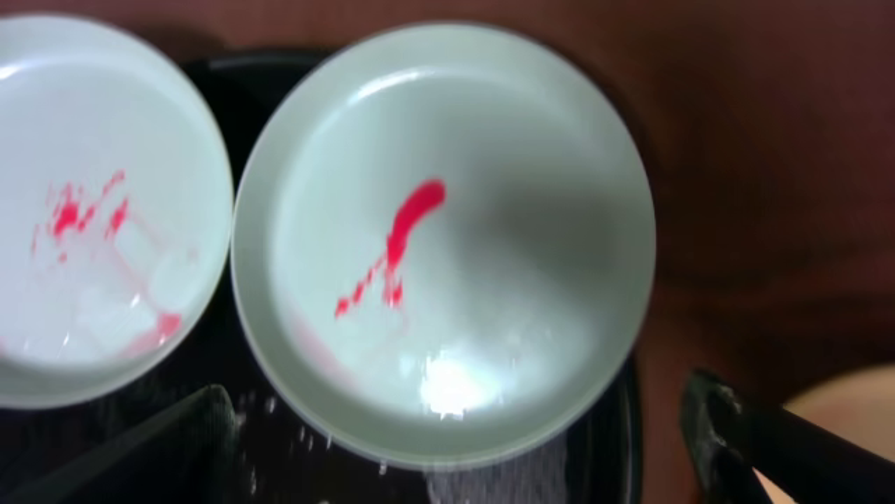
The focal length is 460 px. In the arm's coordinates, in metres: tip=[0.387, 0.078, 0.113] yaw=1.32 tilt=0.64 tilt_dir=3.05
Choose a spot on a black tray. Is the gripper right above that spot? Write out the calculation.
Black tray: at (294, 469)
Where the gripper would land: (473, 378)
Offset right in the image ≈ -0.085 m
Offset up in the image ≈ -0.044 m
Image right, in the arm's axes = (cos(yaw), sin(yaw)) = (cos(1.32), sin(1.32)) = (0.248, 0.969)
Image up, in the arm's axes = (-sin(yaw), cos(yaw)) = (-0.969, 0.248)
Move = offset right × image right + offset up × image up = -0.085 × (0.248, 0.969) + (-0.044) × (-0.969, 0.248) = (0.022, -0.093) m
New position = tip + move = (0.387, 0.078) + (0.022, -0.093) = (0.409, -0.015) m
Distance to move = √(0.022² + (-0.093)²) = 0.096 m
Lined up (within 0.02 m)? 0.096 ≥ 0.02, so no
